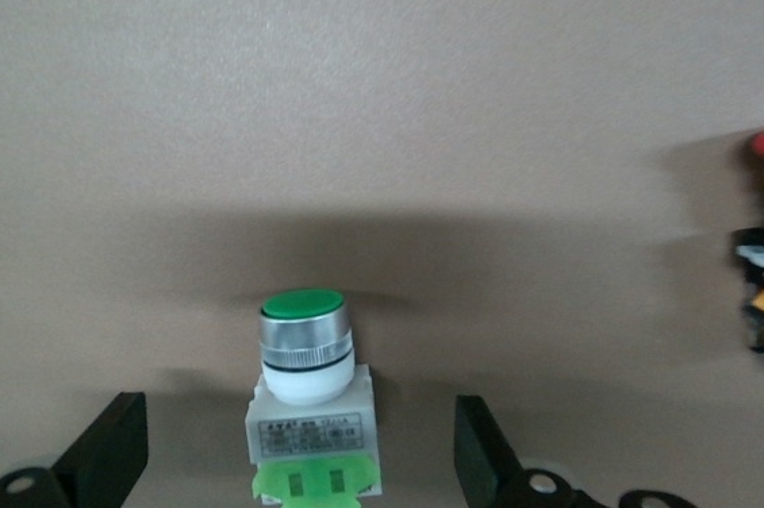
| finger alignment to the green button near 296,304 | Left: 1 millimetre, up: 34 millimetres |
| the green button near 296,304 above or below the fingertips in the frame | Above |
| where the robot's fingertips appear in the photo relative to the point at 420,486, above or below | Above |
